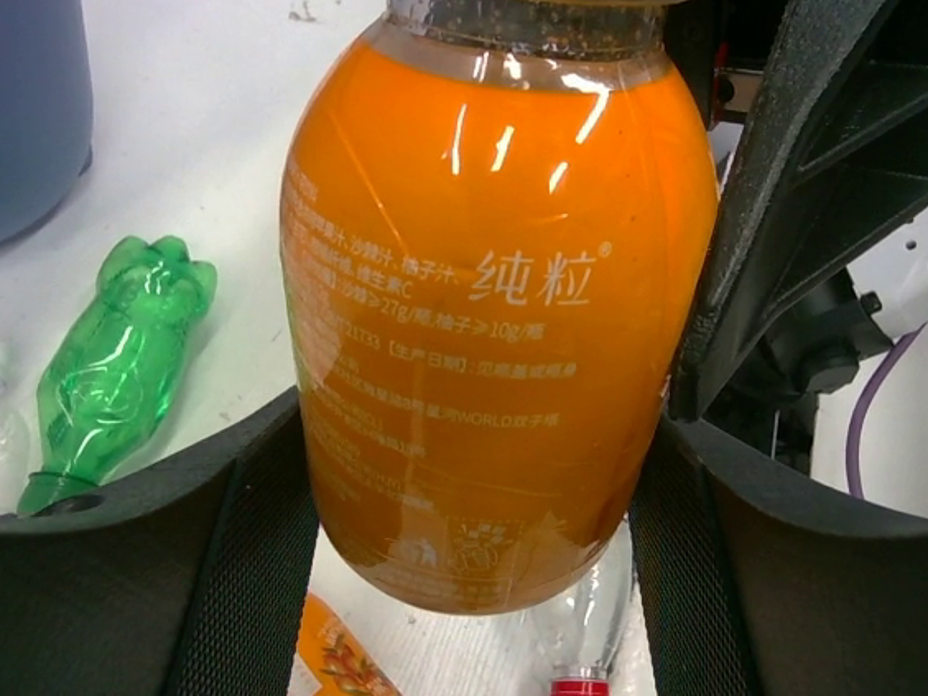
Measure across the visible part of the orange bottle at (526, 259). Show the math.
Real span ≈ 5.9 cm
Edges: (281, 258), (701, 260)
Span in pixels = sqrt((701 - 281)^2 + (260 - 258)^2) = 420 px
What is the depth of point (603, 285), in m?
0.079
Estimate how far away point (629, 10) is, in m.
0.075
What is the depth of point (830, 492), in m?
0.080
